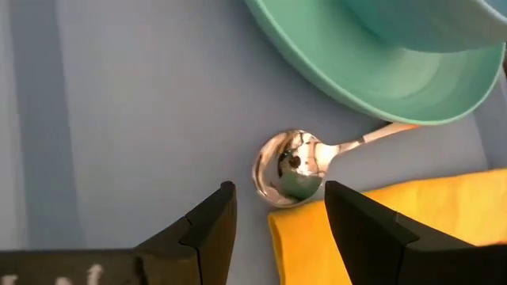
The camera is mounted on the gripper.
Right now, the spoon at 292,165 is 3.8 cm from the gripper tips.
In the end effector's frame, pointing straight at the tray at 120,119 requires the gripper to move up.
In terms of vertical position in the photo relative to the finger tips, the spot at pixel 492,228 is further down.
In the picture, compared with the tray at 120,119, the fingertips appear lower.
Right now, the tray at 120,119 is 8.6 cm from the gripper tips.
